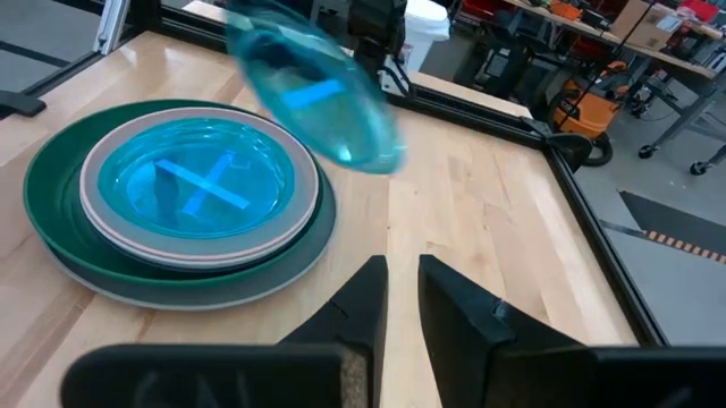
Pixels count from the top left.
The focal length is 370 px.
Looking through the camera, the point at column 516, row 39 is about 282 cm away.
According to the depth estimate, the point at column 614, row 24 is 269 cm from the camera.
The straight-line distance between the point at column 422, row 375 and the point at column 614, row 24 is 334 cm.
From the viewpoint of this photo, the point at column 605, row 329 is 41 cm away.
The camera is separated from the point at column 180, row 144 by 36 cm.
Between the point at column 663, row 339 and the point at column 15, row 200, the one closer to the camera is the point at column 15, row 200.
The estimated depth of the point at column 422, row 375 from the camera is 31 cm.
